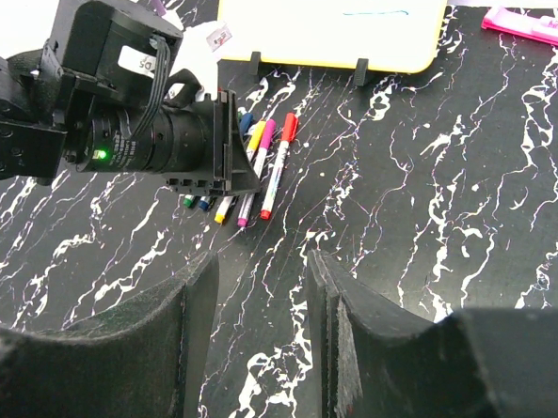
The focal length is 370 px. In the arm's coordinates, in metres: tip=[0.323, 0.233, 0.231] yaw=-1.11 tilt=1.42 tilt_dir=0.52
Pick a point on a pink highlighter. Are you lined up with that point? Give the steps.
Pink highlighter: pixel (550, 30)
Spot straight below the gripper: (347, 349)
Offset right in the picture ≈ 0.254 m
Offset up in the picture ≈ 0.309 m
Picture right, in the arm's axes = (cos(yaw), sin(yaw)) = (cos(-1.11), sin(-1.11)) = (0.445, -0.896)
Picture up, in the arm's axes = (-sin(yaw), cos(yaw)) = (0.896, 0.445)
Move = offset right * picture right + offset up * picture up = 0.254 * (0.445, -0.896) + 0.309 * (0.896, 0.445) = (0.390, -0.090) m
Target = tip + move = (0.323, 0.233) + (0.390, -0.090) = (0.713, 0.143) m
Length of the move = sqrt(0.390^2 + (-0.090)^2) = 0.400 m
Lined up (within 0.02 m)? 0.400 >= 0.02, so no
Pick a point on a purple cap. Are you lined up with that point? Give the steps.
Purple cap: pixel (269, 127)
Spot straight below the gripper: (347, 349)
Offset right in the picture ≈ -0.067 m
Offset up in the picture ≈ 0.265 m
Picture right, in the arm's axes = (cos(yaw), sin(yaw)) = (cos(-1.11), sin(-1.11)) = (0.445, -0.896)
Picture up, in the arm's axes = (-sin(yaw), cos(yaw)) = (0.896, 0.445)
Move = offset right * picture right + offset up * picture up = -0.067 * (0.445, -0.896) + 0.265 * (0.896, 0.445) = (0.208, 0.178) m
Target = tip + move = (0.323, 0.233) + (0.208, 0.178) = (0.531, 0.411) m
Length of the move = sqrt(0.208^2 + 0.178^2) = 0.274 m
Lined up (within 0.02 m)? 0.274 >= 0.02, so no
